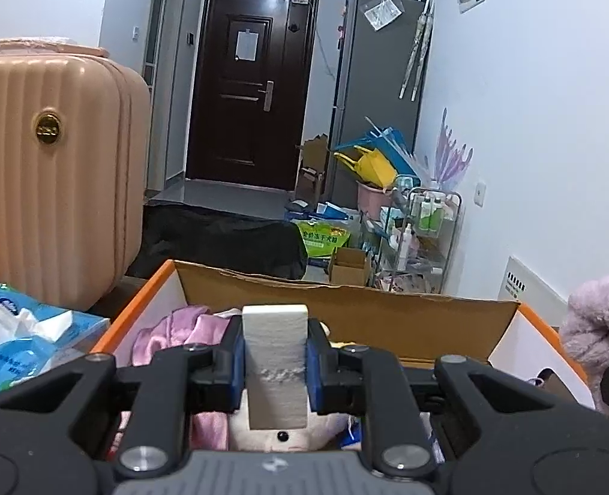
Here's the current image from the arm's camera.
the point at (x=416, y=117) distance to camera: 280.4 cm
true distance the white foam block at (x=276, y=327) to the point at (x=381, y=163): 246.3 cm
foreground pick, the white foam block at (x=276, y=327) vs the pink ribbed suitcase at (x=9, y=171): the white foam block
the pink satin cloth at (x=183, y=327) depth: 26.6 cm
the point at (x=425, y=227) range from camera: 182.6 cm
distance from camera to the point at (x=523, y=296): 125.3 cm
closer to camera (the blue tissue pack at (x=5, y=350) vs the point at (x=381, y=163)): the blue tissue pack at (x=5, y=350)
